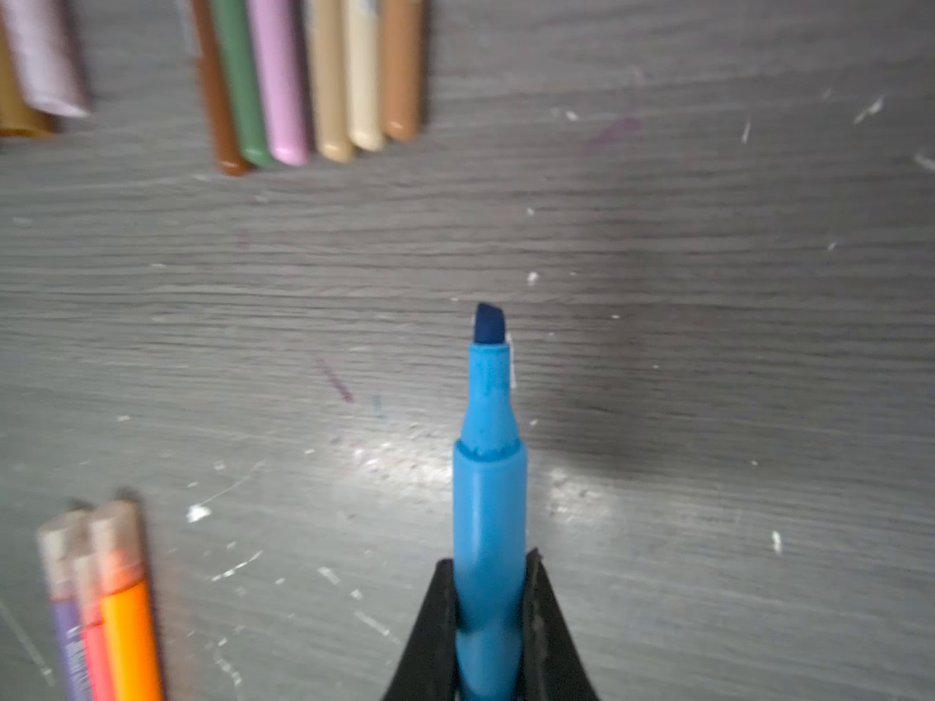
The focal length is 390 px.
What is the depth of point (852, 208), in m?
0.096
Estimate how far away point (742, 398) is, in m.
0.111
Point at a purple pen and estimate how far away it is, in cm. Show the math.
Pixel: (284, 139)
Endpoints: (259, 84), (301, 79)
Size in the image = sqrt((301 - 259)^2 + (84 - 79)^2) = 42 px
True size: about 1.2 cm
Depth = focal length * true size / size in the image = 390 * 1.2 / 42 = 11.1 cm
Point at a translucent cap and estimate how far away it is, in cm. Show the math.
Pixel: (62, 534)
Endpoints: (57, 599), (63, 514)
Size in the image = sqrt((63 - 57)^2 + (599 - 514)^2) = 85 px
True size: about 3.8 cm
Depth = focal length * true size / size in the image = 390 * 3.8 / 85 = 17.4 cm
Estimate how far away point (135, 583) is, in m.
0.180
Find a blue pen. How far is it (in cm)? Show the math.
Pixel: (491, 454)
Endpoints: (453, 502), (526, 502)
Size in the image = 526 - 453 = 73 px
True size: about 1.4 cm
Depth = focal length * true size / size in the image = 390 * 1.4 / 73 = 7.5 cm
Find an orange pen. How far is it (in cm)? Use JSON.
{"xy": [117, 531], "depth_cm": 17.2}
